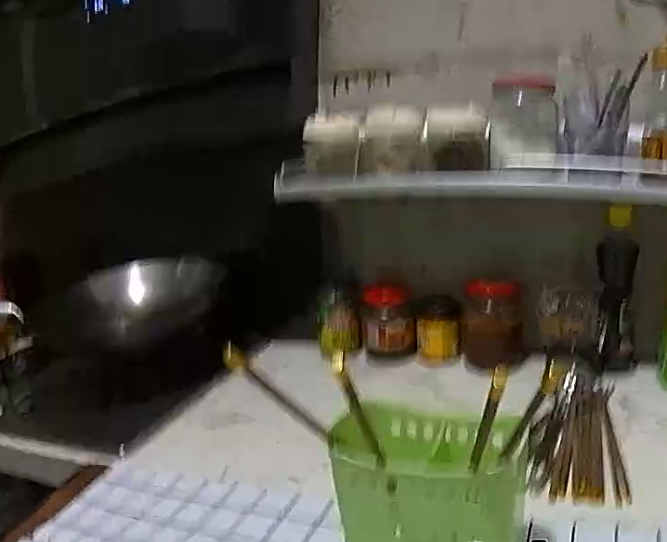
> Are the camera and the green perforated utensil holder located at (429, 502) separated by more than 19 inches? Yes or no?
no
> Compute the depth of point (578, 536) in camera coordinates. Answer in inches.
17.0 inches
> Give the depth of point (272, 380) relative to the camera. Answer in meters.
0.892 meters
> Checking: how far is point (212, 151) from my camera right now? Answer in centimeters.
98.7 centimeters
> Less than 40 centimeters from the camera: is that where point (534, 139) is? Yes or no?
no
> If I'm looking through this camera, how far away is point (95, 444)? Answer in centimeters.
72.8 centimeters
